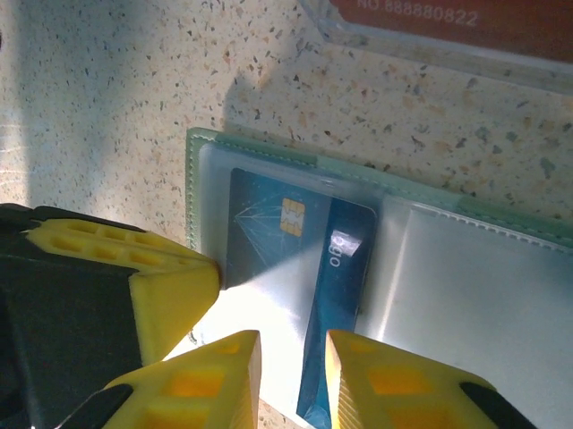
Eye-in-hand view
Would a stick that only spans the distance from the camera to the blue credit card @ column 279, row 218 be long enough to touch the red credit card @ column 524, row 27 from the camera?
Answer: Yes.
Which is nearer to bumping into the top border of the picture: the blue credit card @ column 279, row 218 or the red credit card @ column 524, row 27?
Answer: The red credit card.
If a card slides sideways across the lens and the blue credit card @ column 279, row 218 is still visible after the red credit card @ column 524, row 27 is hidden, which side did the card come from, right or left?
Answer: Right.
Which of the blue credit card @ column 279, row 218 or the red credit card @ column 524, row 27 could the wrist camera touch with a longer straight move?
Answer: The blue credit card.
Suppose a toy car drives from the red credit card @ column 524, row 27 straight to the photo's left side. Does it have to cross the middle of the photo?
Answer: Yes.
